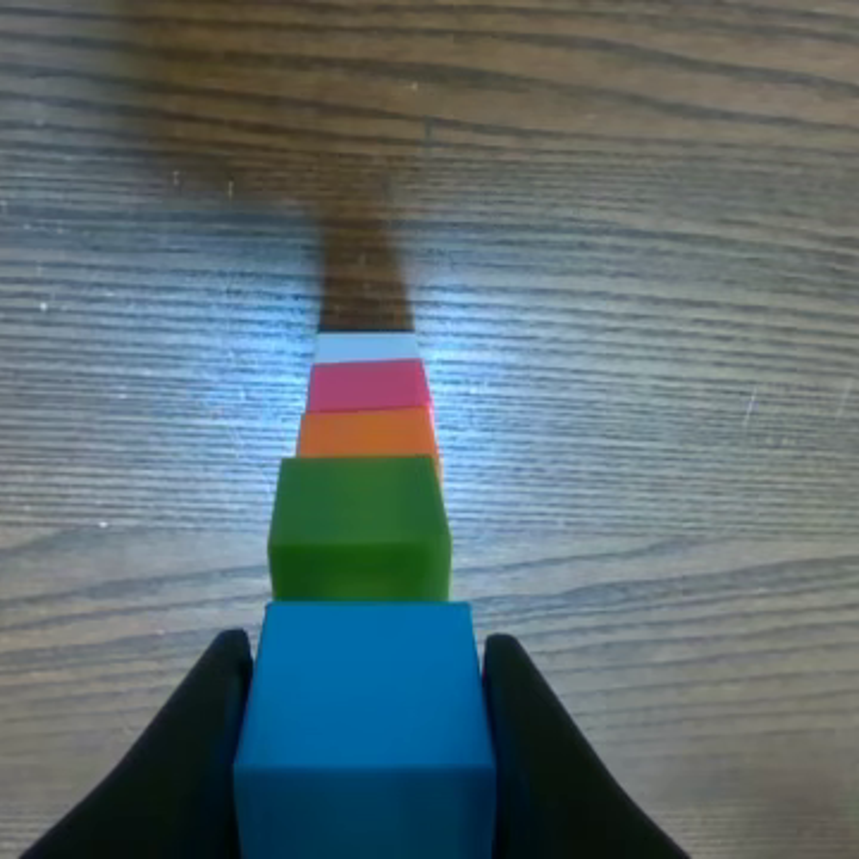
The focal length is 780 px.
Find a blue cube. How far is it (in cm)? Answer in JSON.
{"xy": [363, 764], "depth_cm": 7.3}
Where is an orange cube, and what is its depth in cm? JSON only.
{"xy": [394, 430], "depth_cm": 14.3}
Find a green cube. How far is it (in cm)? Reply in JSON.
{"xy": [359, 521], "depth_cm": 11.1}
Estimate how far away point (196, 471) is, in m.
0.221
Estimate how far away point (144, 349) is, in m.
0.205
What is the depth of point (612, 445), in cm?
22.1
